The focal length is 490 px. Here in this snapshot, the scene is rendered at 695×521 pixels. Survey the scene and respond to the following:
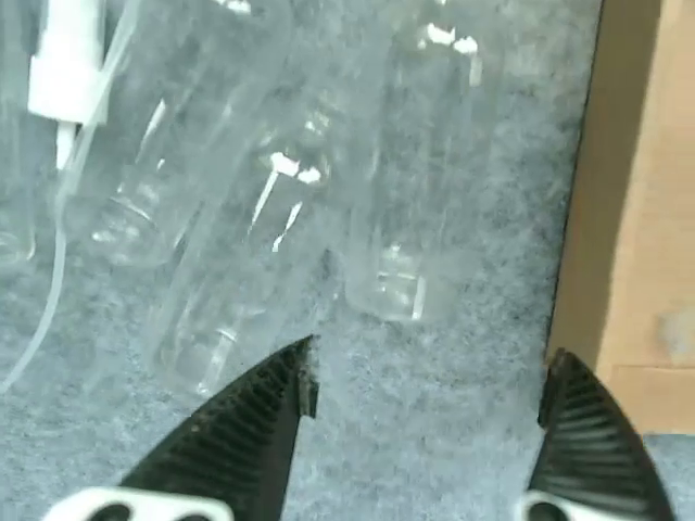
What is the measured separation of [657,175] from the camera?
179 millimetres

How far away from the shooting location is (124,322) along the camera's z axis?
0.201 meters

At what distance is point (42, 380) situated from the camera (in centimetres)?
21.0

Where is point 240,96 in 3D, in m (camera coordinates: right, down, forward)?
(-0.042, -0.058, 0.173)

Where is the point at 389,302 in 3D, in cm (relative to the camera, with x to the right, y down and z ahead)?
(1.2, 1.7, 19.7)

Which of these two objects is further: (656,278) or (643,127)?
(656,278)

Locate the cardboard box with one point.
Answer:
(641, 217)

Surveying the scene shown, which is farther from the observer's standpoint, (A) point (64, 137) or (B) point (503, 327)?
(B) point (503, 327)

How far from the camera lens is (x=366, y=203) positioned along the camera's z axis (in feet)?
0.606

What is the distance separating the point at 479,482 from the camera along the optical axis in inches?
8.91

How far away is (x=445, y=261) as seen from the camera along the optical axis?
0.191 m

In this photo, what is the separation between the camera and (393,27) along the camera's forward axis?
0.544 ft

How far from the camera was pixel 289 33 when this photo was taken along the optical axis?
16.6 cm

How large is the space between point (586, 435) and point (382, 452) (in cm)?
14.5

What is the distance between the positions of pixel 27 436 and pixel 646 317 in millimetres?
270

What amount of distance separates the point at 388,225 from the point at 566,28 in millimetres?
90

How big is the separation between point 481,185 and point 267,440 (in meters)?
0.125

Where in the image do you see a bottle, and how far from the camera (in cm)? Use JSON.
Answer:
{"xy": [395, 194], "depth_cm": 18.3}

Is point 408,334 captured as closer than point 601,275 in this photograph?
No
